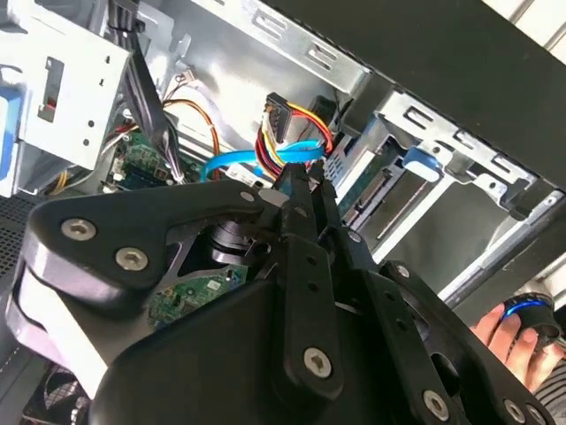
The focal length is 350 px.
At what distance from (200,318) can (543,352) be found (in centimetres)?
48.4

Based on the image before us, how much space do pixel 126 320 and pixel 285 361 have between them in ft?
0.104

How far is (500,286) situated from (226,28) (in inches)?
10.33

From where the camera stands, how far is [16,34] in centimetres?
13.6

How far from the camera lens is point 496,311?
0.402 m

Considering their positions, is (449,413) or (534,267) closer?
(449,413)

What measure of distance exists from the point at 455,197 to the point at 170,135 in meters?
0.206

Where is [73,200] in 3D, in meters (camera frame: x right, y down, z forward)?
(-0.045, -0.002, 0.075)

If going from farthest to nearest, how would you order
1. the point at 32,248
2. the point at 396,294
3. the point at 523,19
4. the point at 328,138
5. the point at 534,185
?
the point at 523,19
the point at 328,138
the point at 534,185
the point at 396,294
the point at 32,248

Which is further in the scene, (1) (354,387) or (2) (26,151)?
(2) (26,151)

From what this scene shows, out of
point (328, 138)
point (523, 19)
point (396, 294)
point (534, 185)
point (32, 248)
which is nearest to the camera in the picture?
point (32, 248)

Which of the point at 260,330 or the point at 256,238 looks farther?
the point at 256,238

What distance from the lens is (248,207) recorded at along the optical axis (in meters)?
0.113

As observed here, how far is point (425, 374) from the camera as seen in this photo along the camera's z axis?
0.237 feet

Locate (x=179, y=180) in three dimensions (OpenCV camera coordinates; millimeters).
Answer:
(-75, -22, 256)

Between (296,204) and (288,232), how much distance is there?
0.025 metres

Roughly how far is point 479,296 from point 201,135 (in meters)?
0.254

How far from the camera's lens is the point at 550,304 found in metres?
0.398

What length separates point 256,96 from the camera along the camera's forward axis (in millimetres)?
306

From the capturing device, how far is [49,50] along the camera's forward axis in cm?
14.0

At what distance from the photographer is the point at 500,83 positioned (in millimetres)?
130

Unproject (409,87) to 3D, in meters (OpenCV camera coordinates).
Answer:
(0.048, -0.047, 0.132)

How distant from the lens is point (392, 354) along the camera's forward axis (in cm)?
7.4
